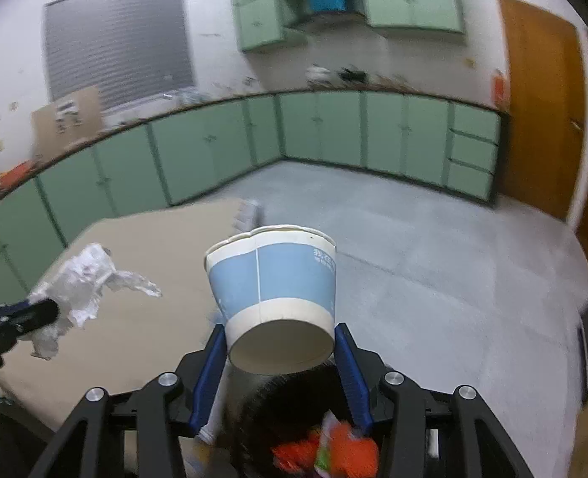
measured depth of the point at x=373, y=208 (cm) = 165.5
distance from the point at x=413, y=258 to the point at x=168, y=71 (cm) = 256.7
nearer of the point at x=337, y=402 and the point at x=168, y=71 = point at x=337, y=402
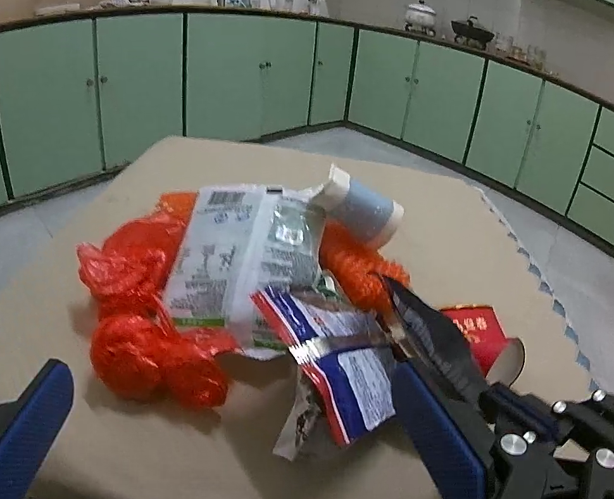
measured depth of the point at x=469, y=454 (cm) = 7.9
distance from the point at x=326, y=468 to the point at x=62, y=335 (cm) = 21.5
nearer of the point at x=487, y=410 and the point at x=525, y=208 = point at x=487, y=410
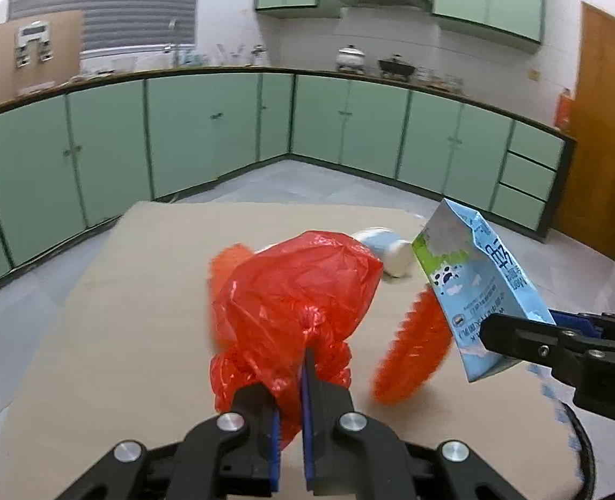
measured depth of the point at x=166, y=29 (cm) = 179.6
distance from the point at x=276, y=269 to the point at x=366, y=326 (cm) = 24.2
nearer of the point at x=529, y=354 and the point at x=310, y=168 = point at x=529, y=354
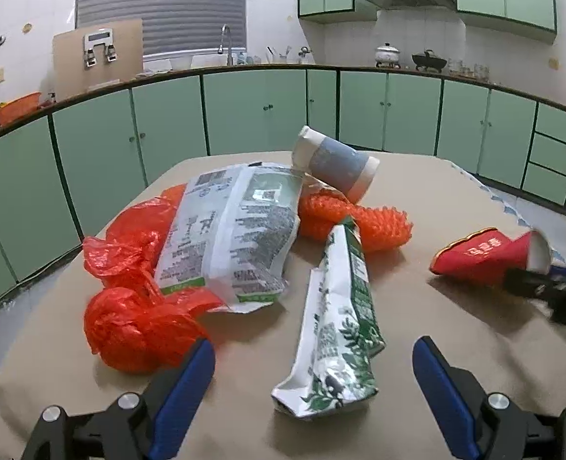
measured depth of the point at x=62, y=204 (cm) = 117.5
distance from the point at x=468, y=397 to the point at x=274, y=321 (cm) = 14.8
nearer of the point at x=418, y=58 and the point at x=468, y=397 = point at x=468, y=397
